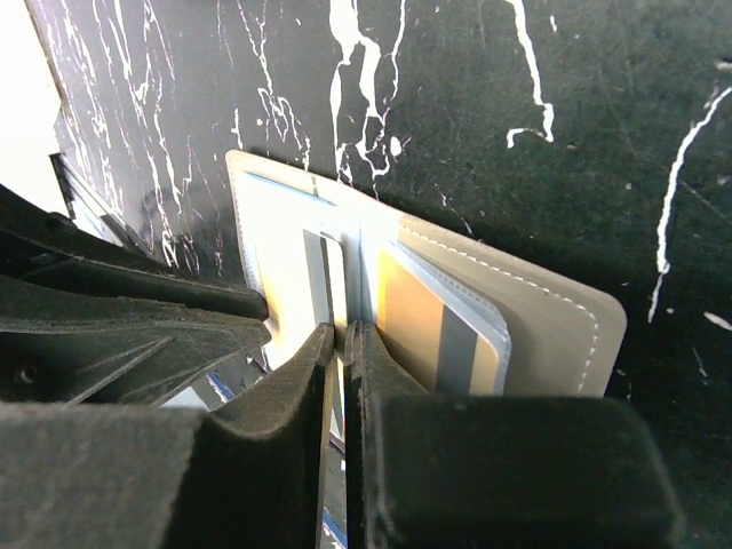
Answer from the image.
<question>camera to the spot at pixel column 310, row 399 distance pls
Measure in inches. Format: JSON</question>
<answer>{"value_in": 3.4}</answer>
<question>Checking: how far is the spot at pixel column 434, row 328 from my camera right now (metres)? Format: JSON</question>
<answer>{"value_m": 0.124}</answer>
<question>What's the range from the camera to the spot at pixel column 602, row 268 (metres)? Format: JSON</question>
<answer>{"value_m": 0.087}</answer>
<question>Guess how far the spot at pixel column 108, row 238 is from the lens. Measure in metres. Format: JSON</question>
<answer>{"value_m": 0.482}</answer>
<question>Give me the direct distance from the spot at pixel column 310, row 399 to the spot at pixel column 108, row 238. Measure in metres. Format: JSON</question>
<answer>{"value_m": 0.482}</answer>
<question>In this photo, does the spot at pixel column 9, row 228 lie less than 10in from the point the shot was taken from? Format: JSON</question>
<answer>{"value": true}</answer>
